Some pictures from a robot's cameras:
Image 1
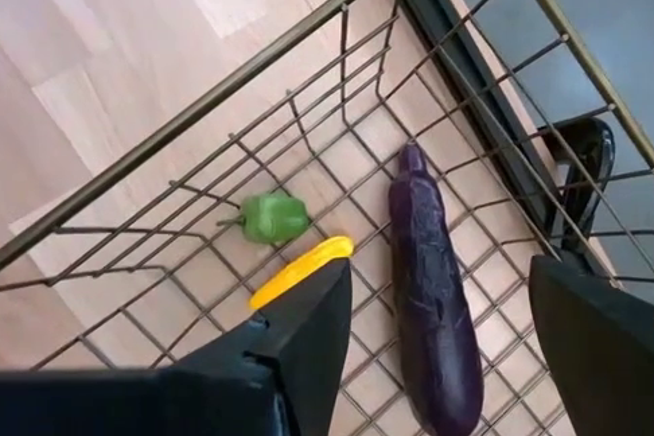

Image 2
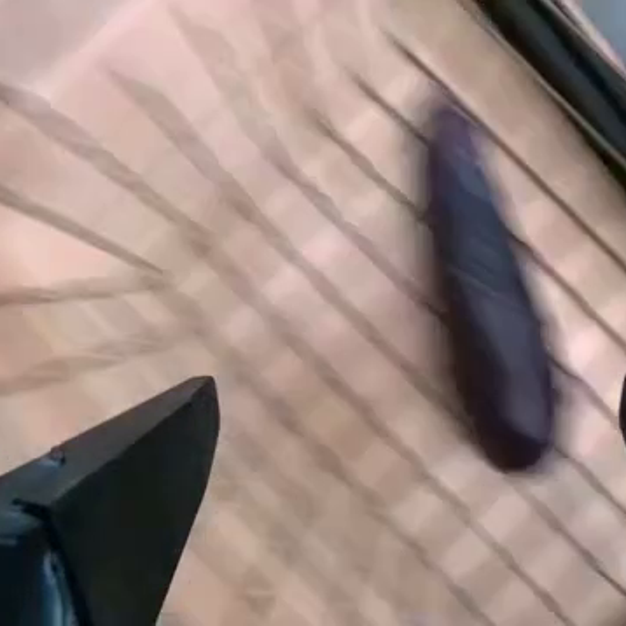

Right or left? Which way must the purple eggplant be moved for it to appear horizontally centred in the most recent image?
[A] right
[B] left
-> [B]
